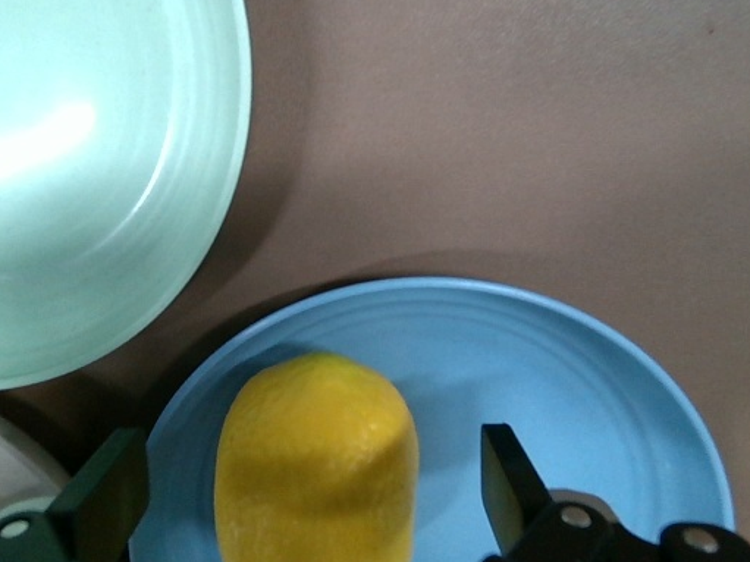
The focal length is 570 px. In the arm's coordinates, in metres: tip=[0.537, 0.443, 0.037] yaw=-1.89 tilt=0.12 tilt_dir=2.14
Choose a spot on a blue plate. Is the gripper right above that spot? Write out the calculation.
Blue plate: pixel (477, 352)
Going straight down, the gripper lands at: (315, 433)
Offset right in the picture ≈ 0.049 m
Offset up in the picture ≈ 0.016 m
Picture right, in the arm's axes = (cos(yaw), sin(yaw)) = (cos(-1.89), sin(-1.89)) = (-0.314, -0.949)
Picture up, in the arm's axes = (-sin(yaw), cos(yaw)) = (0.949, -0.314)
Move = offset right × picture right + offset up × picture up = 0.049 × (-0.314, -0.949) + 0.016 × (0.949, -0.314) = (0.000, -0.052) m
New position = tip + move = (0.537, 0.443) + (0.000, -0.052) = (0.537, 0.391) m
Distance to move = √(0.000² + (-0.052)²) = 0.052 m
Lined up (within 0.02 m)? 0.052 ≥ 0.02, so no
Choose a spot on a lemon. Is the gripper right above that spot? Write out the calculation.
Lemon: pixel (317, 440)
Going straight down, the gripper lands at: (315, 433)
Offset right in the picture ≈ 0.003 m
Offset up in the picture ≈ 0.007 m
Picture right, in the arm's axes = (cos(yaw), sin(yaw)) = (cos(-1.89), sin(-1.89)) = (-0.314, -0.949)
Picture up, in the arm's axes = (-sin(yaw), cos(yaw)) = (0.949, -0.314)
Move = offset right × picture right + offset up × picture up = 0.003 × (-0.314, -0.949) + 0.007 × (0.949, -0.314) = (0.006, -0.005) m
New position = tip + move = (0.537, 0.443) + (0.006, -0.005) = (0.543, 0.438) m
Distance to move = √(0.006² + (-0.005)²) = 0.008 m
Lined up (within 0.02 m)? 0.008 < 0.02, so yes
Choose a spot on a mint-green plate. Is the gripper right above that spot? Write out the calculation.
Mint-green plate: pixel (66, 62)
Going straight down, the gripper lands at: (315, 433)
Offset right in the picture ≈ -0.072 m
Offset up in the picture ≈ 0.107 m
Picture right, in the arm's axes = (cos(yaw), sin(yaw)) = (cos(-1.89), sin(-1.89)) = (-0.314, -0.949)
Picture up, in the arm's axes = (-sin(yaw), cos(yaw)) = (0.949, -0.314)
Move = offset right × picture right + offset up × picture up = -0.072 × (-0.314, -0.949) + 0.107 × (0.949, -0.314) = (0.124, 0.035) m
New position = tip + move = (0.537, 0.443) + (0.124, 0.035) = (0.661, 0.478) m
Distance to move = √(0.124² + 0.035²) = 0.129 m
Lined up (within 0.02 m)? 0.129 ≥ 0.02, so no
